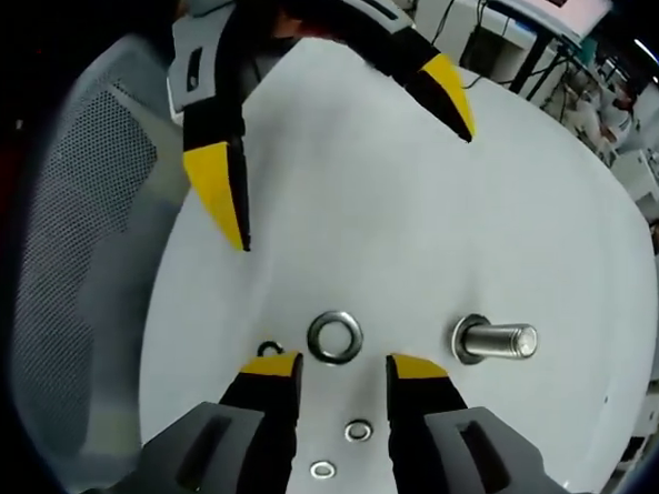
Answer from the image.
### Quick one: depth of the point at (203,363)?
13.6 cm

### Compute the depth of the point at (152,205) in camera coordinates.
17.5 cm

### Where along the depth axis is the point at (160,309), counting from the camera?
14.7 cm

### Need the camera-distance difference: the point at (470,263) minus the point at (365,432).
3.5 cm

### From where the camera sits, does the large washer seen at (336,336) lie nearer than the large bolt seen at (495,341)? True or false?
false

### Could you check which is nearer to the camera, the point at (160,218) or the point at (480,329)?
the point at (480,329)

